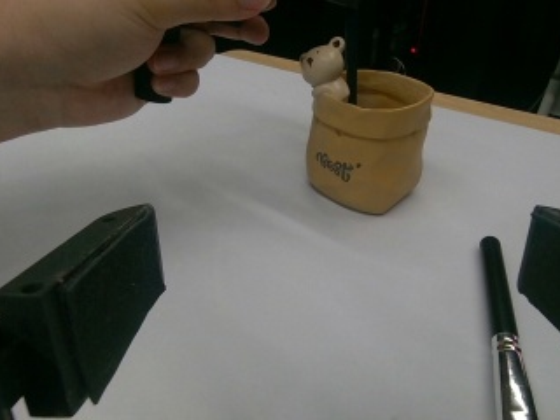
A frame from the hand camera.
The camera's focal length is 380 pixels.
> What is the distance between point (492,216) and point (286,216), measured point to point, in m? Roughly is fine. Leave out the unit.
0.14
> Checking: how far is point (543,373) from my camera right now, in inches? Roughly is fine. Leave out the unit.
6
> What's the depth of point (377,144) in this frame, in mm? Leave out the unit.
227
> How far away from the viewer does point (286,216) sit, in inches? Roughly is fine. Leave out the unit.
10
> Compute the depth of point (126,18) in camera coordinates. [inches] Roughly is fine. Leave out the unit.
7
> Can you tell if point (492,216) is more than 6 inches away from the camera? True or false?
True
